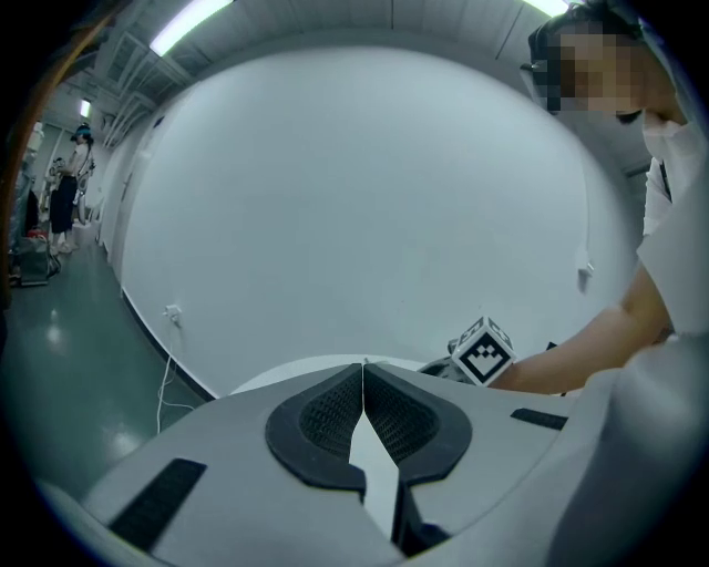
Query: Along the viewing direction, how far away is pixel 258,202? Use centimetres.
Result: 51.4 cm or so.
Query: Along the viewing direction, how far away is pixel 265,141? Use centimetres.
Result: 50.1 cm or so.
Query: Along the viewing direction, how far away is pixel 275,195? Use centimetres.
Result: 50.6 cm or so.
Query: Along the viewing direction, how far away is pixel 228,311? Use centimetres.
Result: 54.8 cm or so.
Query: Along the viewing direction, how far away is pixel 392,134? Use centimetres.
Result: 45.3 cm or so.
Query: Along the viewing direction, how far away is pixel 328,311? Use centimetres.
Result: 50.6 cm or so.
